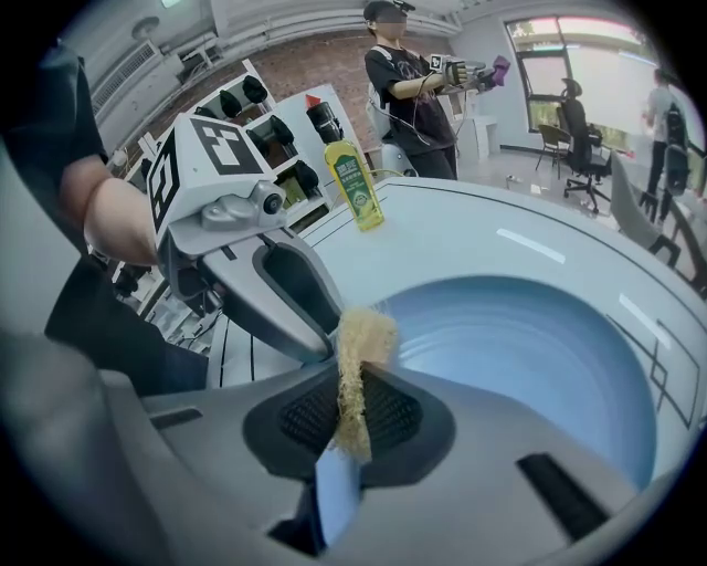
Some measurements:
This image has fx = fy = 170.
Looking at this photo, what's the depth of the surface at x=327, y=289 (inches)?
5.7 in.
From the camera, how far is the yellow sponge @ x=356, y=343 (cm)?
10.2 cm.
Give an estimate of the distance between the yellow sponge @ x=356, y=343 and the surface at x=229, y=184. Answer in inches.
5.3 in.
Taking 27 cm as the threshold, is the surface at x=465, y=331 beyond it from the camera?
No.
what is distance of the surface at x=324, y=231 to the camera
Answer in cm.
37.2 cm.
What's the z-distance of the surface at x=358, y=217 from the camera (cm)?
27.4 cm.
